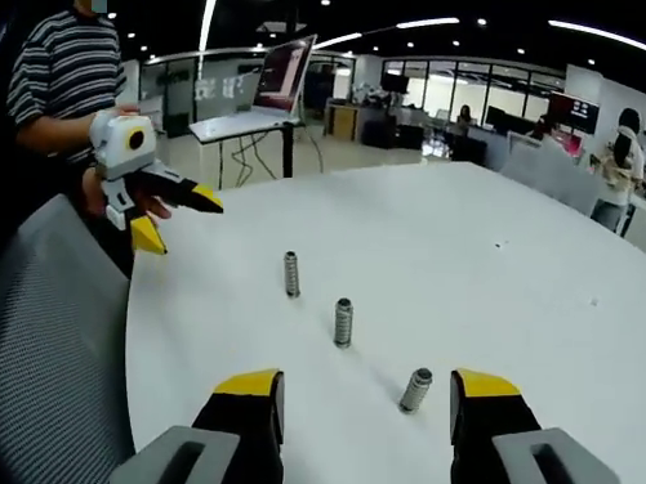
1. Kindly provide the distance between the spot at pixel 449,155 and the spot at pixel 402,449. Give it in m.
~4.94 m
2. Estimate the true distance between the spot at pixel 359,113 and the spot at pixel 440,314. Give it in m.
~4.78 m
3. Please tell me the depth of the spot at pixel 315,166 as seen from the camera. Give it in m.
~3.26 m
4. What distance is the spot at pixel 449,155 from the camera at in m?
~4.28 m
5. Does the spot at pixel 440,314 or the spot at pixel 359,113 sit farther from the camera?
the spot at pixel 359,113
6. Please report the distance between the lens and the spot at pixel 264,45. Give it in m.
~4.55 m
